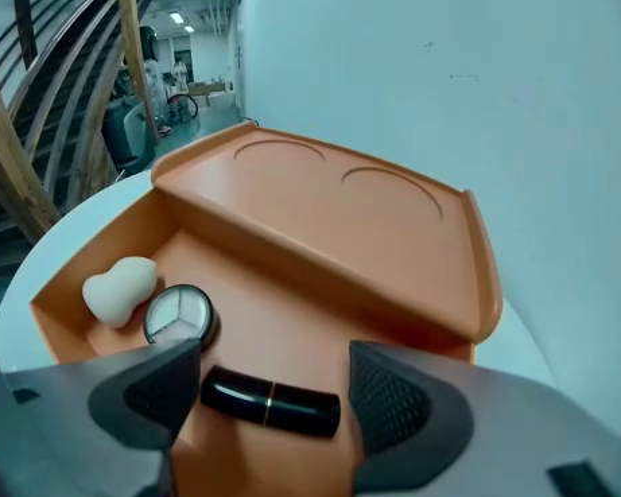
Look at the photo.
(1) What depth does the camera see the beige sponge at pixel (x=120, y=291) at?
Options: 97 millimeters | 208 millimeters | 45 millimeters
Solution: 97 millimeters
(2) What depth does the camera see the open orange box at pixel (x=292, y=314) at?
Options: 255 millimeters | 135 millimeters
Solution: 135 millimeters
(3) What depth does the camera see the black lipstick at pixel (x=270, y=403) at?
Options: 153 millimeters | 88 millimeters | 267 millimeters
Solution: 88 millimeters
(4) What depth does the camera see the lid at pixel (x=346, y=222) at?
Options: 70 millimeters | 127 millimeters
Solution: 127 millimeters
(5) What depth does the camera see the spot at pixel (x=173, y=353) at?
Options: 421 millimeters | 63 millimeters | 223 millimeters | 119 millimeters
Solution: 63 millimeters
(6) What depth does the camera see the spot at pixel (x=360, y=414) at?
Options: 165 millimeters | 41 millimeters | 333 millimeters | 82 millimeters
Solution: 82 millimeters
